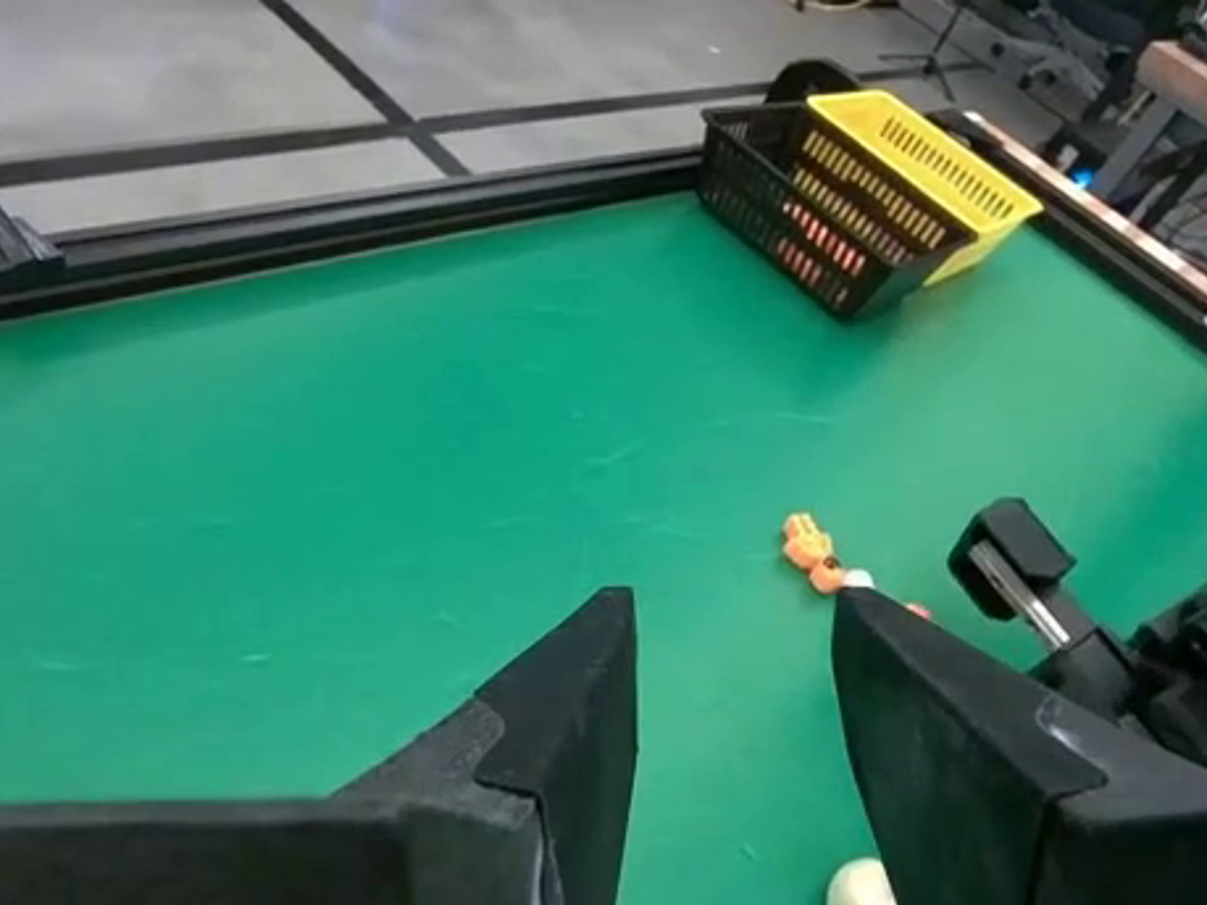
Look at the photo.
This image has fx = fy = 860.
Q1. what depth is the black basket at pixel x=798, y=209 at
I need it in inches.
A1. 18.8 inches.

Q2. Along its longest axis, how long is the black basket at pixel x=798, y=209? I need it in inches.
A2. 6.2 inches.

